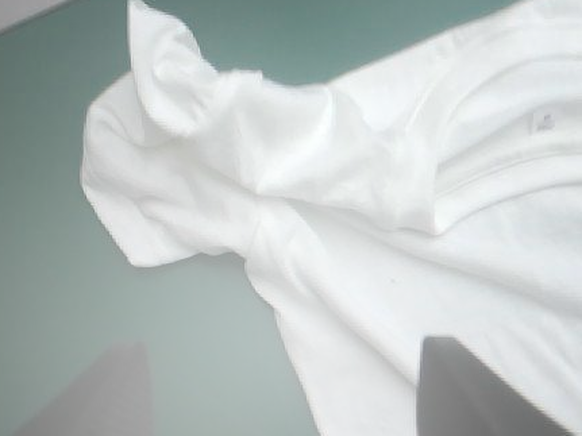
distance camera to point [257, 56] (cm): 39.2
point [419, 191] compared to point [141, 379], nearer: point [141, 379]
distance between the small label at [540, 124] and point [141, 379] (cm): 31.7
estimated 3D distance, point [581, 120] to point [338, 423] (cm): 20.9
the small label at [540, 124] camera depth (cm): 37.1
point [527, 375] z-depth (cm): 33.6
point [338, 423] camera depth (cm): 33.1
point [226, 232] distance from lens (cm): 35.4
